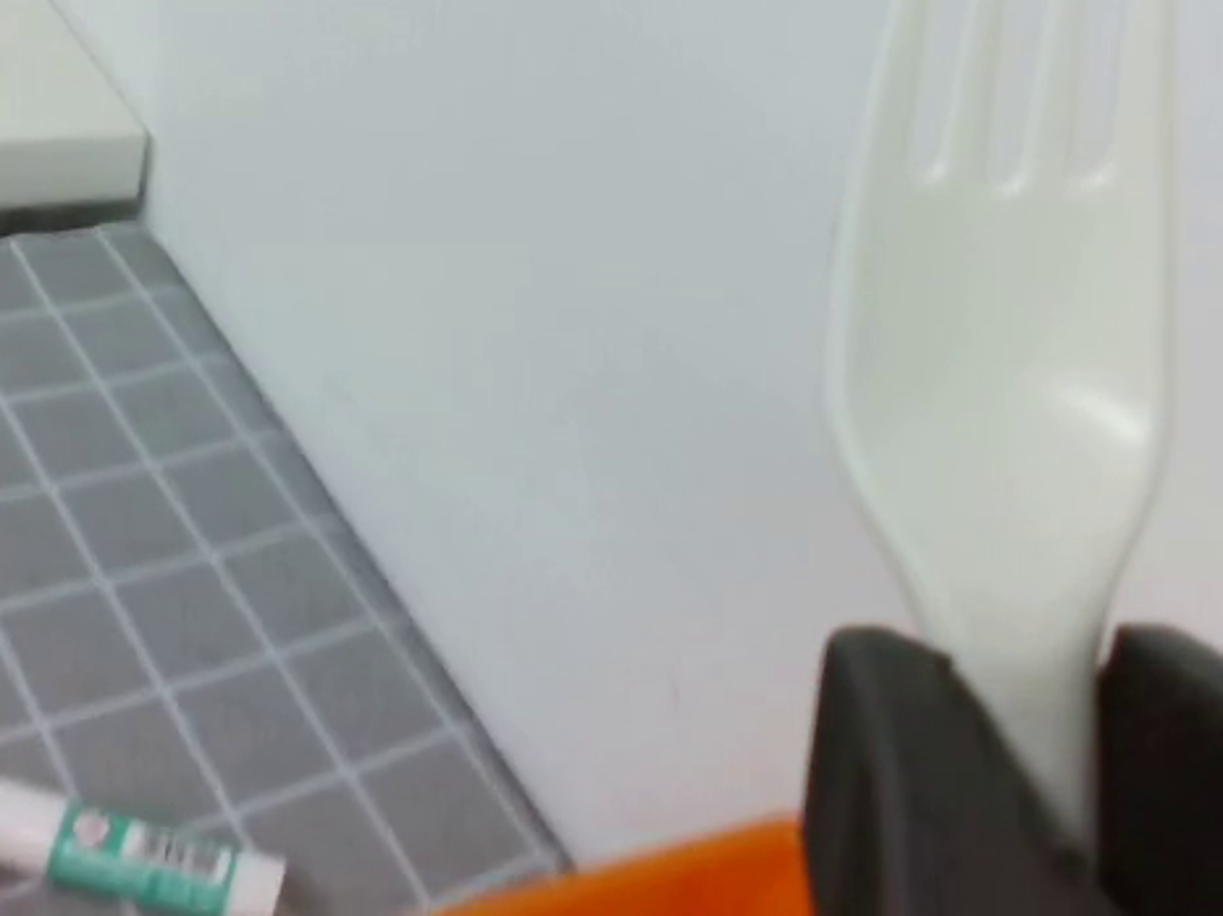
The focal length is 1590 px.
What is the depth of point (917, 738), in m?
0.097
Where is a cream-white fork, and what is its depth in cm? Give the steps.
Pixel: (1003, 363)
Endpoints: (831, 341), (1170, 350)
Span in pixels = √((1170 − 831)² + (350 − 341)²) = 339 px
Real span ≈ 2.8 cm
Distance = focal length × real span / span in pixels = 1590 × 2.8 / 339 = 13.1 cm
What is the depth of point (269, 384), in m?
0.655
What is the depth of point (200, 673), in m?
0.519
